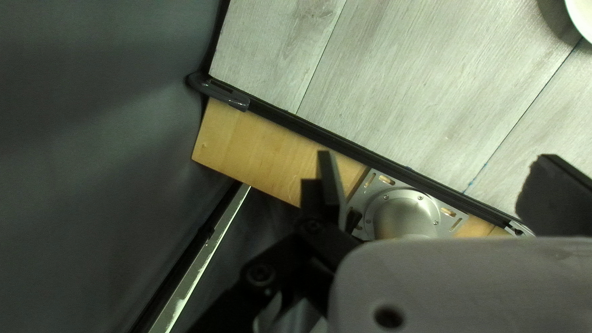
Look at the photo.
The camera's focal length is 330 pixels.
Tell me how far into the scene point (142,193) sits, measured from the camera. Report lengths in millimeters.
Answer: 378 mm.
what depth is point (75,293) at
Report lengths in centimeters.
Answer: Maybe 30.9 cm.
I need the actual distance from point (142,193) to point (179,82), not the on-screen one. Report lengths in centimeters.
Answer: About 13.8 cm apart.
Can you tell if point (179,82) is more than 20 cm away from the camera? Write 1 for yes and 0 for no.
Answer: 1
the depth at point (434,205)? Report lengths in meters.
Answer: Maybe 0.531 m.
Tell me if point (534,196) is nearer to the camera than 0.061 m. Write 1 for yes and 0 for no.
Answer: 0
